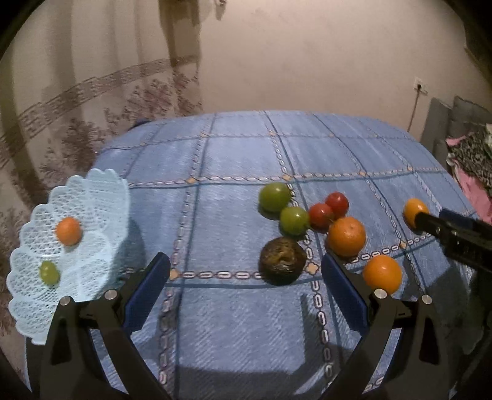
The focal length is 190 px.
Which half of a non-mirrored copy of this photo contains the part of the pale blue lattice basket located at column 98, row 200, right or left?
left
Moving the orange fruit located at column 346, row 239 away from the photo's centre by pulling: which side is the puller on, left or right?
right
